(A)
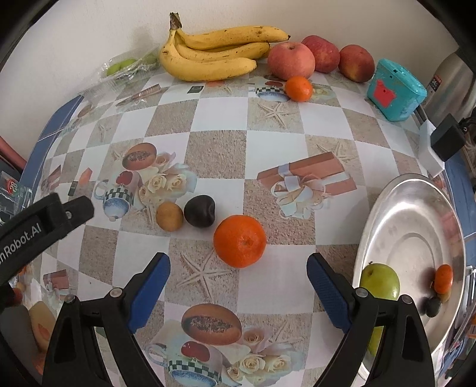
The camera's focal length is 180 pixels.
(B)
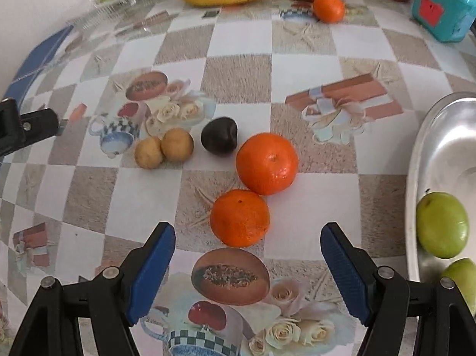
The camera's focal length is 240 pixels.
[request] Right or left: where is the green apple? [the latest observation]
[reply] right
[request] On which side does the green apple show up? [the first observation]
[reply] right
